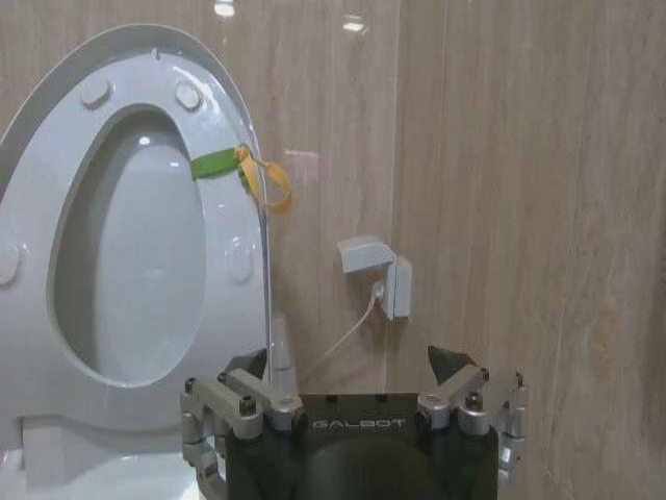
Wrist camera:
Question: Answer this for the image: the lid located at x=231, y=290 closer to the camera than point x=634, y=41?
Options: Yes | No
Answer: No

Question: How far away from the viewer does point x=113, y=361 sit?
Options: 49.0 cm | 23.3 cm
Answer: 49.0 cm

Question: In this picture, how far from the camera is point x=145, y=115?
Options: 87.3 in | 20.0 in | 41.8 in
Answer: 20.0 in

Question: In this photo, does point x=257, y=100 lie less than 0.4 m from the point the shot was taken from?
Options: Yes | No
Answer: No

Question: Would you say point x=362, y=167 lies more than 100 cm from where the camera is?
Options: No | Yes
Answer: No

